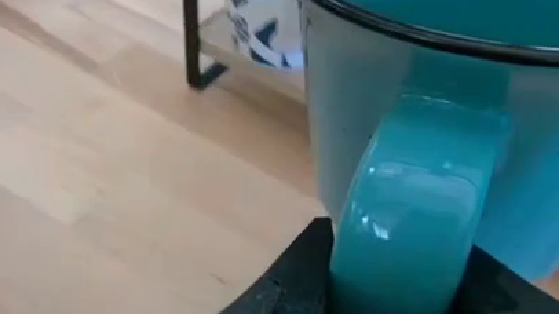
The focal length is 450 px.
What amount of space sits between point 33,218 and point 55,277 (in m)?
0.039

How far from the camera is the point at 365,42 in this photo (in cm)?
8.1

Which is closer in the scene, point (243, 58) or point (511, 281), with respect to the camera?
point (511, 281)

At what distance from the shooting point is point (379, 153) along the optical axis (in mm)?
75

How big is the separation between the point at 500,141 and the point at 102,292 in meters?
0.209

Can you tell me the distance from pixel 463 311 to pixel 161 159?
243 mm

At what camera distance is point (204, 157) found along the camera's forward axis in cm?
29.1

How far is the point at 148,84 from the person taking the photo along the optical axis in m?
0.330

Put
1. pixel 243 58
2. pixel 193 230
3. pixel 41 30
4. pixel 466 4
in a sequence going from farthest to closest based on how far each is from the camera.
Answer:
pixel 41 30
pixel 243 58
pixel 193 230
pixel 466 4

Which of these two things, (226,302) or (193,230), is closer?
(226,302)

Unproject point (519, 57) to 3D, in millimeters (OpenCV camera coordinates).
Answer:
(38, -16, 68)

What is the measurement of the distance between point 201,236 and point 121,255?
0.136 ft

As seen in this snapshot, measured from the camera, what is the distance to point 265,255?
249 millimetres

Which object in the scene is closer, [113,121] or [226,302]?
[226,302]

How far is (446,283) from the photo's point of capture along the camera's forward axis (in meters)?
0.069

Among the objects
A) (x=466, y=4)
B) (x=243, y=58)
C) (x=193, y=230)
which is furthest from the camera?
(x=243, y=58)

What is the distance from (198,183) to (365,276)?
21.5cm

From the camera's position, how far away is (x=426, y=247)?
0.069m

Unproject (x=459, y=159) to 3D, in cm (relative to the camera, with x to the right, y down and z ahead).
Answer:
(3.0, 0.0, 7.1)

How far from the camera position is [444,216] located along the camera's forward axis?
68mm

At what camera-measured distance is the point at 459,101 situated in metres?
0.078

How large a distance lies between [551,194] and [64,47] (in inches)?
13.64

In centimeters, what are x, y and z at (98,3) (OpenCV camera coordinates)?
(-14.8, -12.7, 38.6)
